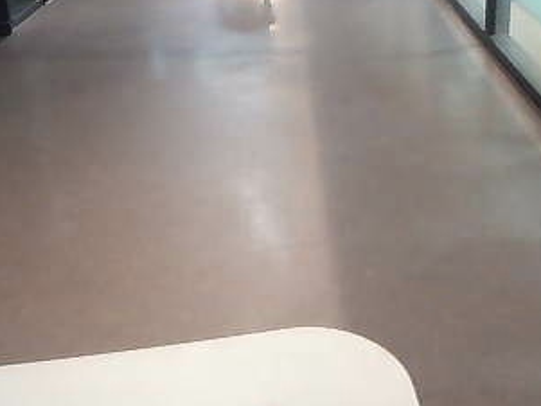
estimated 3D distance, the point at 186,198 to the point at 56,128: 0.80 meters
larger camera distance the point at 186,198 or the point at 110,112: The point at 110,112
the point at 166,238 z distance from camera: 2.07 meters
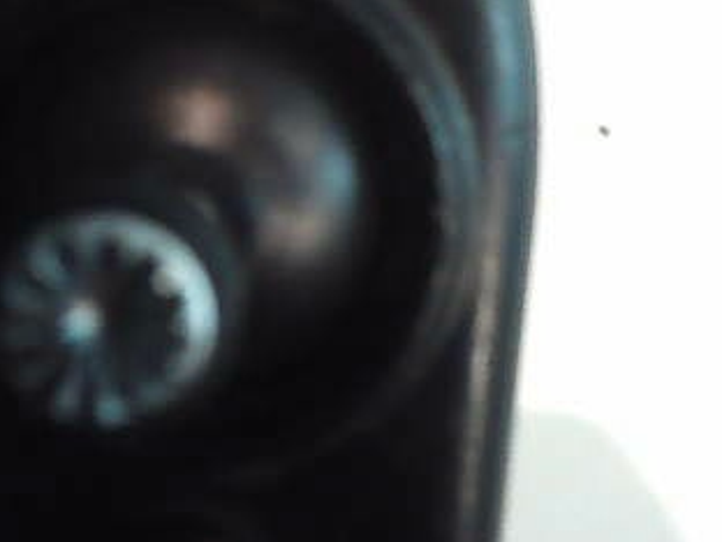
estimated 3D distance, the point at 234,383 to the point at 572,513: 0.06 meters
larger camera distance the point at 24,510 or the point at 572,513: The point at 572,513
the point at 649,149 z distance from camera: 0.10 meters
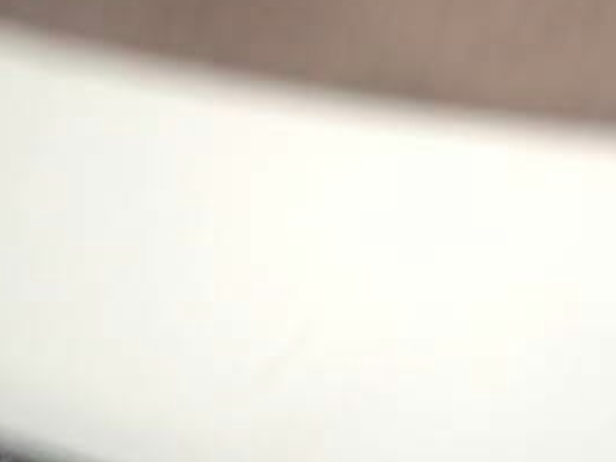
estimated 3D distance, the point at 102,145 to the point at 242,242: 0.08 meters
larger camera distance the point at 527,60 or the point at 242,242: The point at 527,60
the point at 601,171 z distance from camera: 0.40 meters
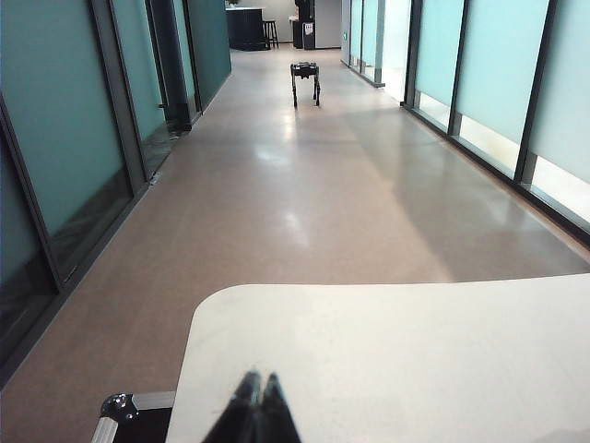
estimated 3D distance, the point at 422,124 to the point at 110,112: 2.92 meters
larger camera distance the point at 422,124 or the point at 477,212: The point at 422,124
the point at 94,187 z distance from camera: 2.16 meters
